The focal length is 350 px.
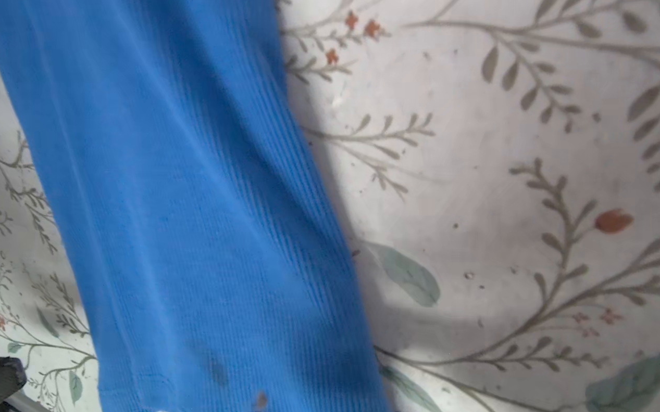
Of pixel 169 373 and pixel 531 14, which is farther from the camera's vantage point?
pixel 169 373

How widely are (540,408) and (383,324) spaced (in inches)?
1.96

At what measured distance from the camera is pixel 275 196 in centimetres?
10.8

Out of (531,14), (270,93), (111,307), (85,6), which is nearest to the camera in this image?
(531,14)

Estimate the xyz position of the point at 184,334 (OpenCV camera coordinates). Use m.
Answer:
(-0.054, 0.045, 0.128)

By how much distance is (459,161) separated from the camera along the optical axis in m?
0.094

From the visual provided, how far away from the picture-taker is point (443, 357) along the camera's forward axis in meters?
0.107

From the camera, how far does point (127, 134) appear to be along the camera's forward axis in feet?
0.419

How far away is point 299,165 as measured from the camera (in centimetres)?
10.6

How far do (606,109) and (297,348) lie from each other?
0.330 ft

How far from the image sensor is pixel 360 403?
0.106 metres

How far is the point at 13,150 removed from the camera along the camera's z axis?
7.83 inches

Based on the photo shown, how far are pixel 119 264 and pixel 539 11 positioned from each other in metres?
0.165

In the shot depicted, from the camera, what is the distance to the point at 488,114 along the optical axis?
0.089m

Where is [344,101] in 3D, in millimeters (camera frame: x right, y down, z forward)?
(4, -28, 105)

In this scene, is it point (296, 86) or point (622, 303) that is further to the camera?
point (296, 86)

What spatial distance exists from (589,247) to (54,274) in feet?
0.866

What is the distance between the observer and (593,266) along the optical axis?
8.5 centimetres

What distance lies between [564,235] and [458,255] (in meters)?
0.026

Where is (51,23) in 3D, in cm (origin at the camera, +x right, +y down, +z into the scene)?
(-10.5, -6.4, 13.8)

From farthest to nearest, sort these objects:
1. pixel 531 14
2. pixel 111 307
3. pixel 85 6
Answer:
pixel 111 307 → pixel 85 6 → pixel 531 14

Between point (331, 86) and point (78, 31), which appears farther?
point (78, 31)

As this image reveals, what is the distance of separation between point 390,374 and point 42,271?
224 mm
